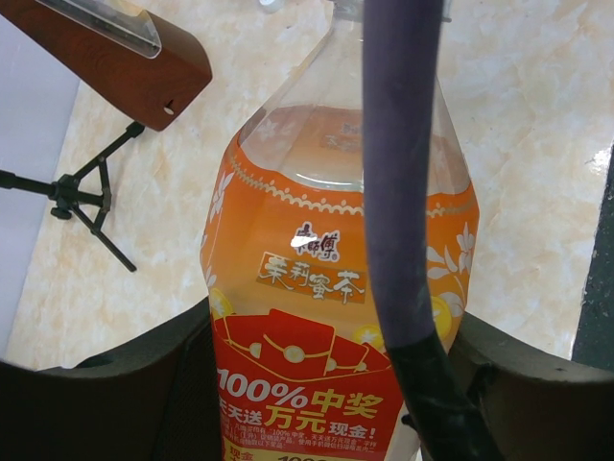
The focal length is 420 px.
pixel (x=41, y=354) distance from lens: 22.9 in
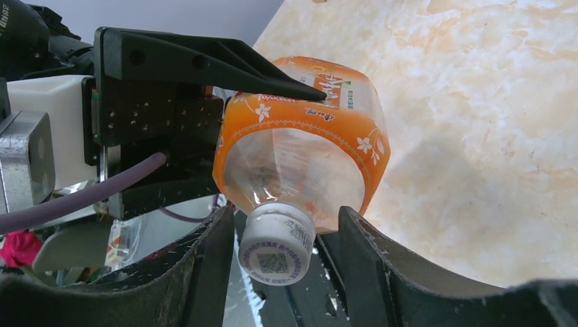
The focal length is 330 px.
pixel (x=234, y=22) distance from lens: 27.0 in
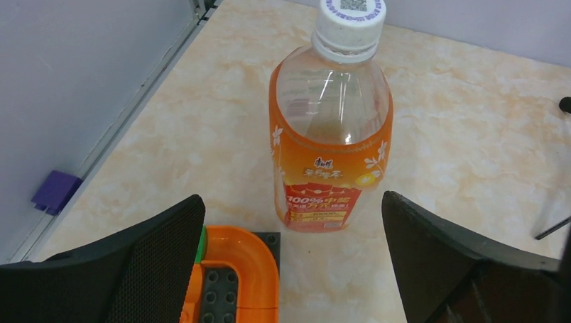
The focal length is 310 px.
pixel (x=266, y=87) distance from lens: 14.6 in
